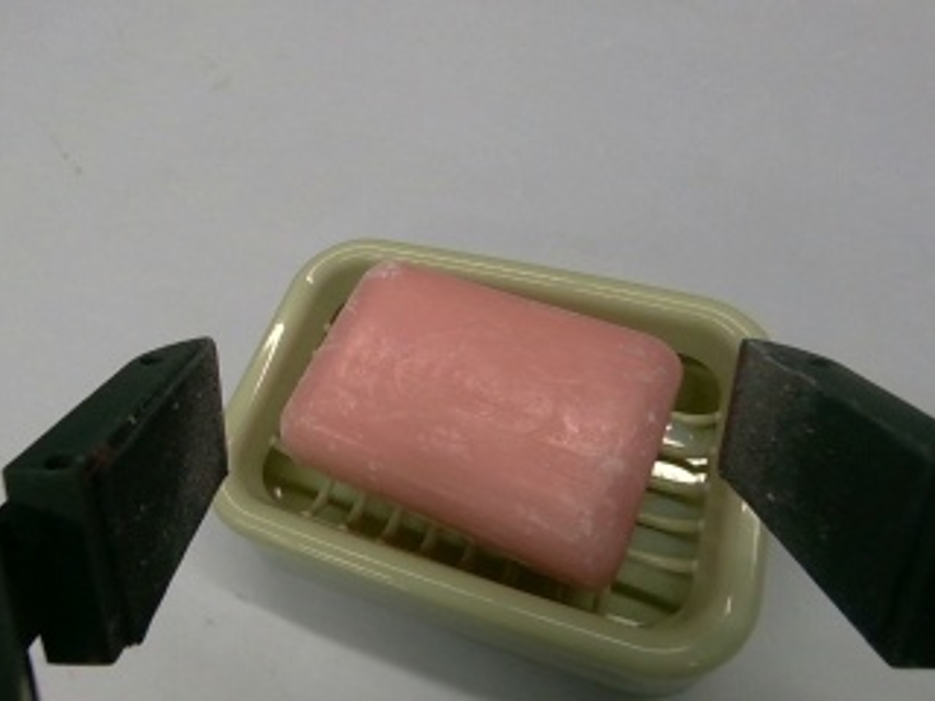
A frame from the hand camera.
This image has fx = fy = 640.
How wide must the gripper open to fit around the pink soap? Use a full sentence.
From the image, the width of the pink soap is estimated at 2 inches.
Determine the length of the pink soap. Use a full sentence.
The length of the pink soap is about 3 inches.
Judging from the image, how far is the soap dish at [641, 635] from the pink soap at [477, 404]? Use a full sentence.
The actual distance between the soap dish at [641, 635] and the pink soap at [477, 404] is close to 2 inches.
camera to the pink soap distance pls
Use a full sentence.
The pink soap lies at roughly 5 inches from the camera.
